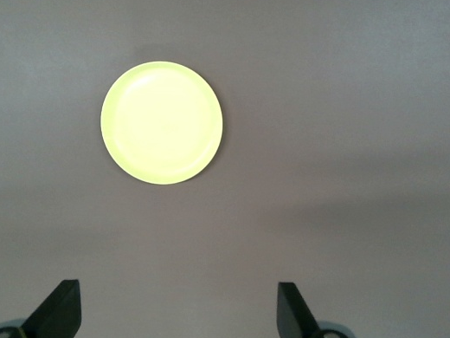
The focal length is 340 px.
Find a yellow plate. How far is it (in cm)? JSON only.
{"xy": [161, 115], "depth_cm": 51.6}
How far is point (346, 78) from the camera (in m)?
0.50
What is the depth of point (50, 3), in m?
0.50
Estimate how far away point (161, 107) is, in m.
0.51
